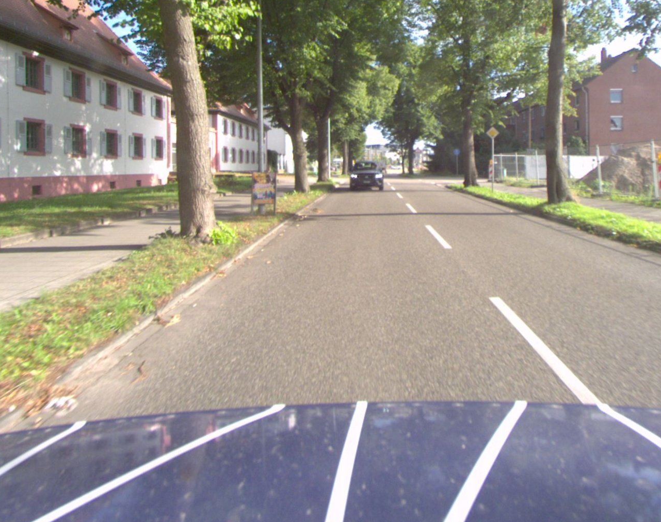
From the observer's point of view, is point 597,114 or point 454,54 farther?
point 597,114

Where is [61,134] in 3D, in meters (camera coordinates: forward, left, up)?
(23.48, 13.20, 6.30)

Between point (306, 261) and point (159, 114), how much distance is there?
30.7 m

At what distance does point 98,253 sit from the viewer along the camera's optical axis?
8.63 metres

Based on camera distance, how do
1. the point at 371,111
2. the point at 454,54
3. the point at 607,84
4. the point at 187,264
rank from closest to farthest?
the point at 187,264 → the point at 454,54 → the point at 607,84 → the point at 371,111

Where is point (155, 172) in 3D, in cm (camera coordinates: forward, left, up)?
(3360, 1225, 640)

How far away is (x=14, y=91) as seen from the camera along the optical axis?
795 inches

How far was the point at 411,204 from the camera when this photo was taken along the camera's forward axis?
16.8 meters

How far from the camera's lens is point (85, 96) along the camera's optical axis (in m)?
25.0

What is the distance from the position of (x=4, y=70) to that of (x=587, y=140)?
154 feet

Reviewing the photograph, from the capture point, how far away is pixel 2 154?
2008 cm

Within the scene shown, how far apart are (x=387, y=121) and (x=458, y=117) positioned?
149 feet

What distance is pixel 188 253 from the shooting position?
25.6ft

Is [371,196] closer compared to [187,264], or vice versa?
[187,264]

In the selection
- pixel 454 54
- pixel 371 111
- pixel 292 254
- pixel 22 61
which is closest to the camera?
pixel 292 254

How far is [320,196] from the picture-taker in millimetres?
20635

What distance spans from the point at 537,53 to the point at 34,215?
2254 centimetres

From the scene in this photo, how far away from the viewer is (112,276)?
6734mm

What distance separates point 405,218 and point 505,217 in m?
2.89

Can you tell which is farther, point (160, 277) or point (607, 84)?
point (607, 84)

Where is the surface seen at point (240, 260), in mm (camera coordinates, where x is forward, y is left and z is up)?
(8100, 1456, 59)

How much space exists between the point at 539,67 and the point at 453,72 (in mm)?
5308

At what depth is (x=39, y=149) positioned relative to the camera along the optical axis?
22304 mm
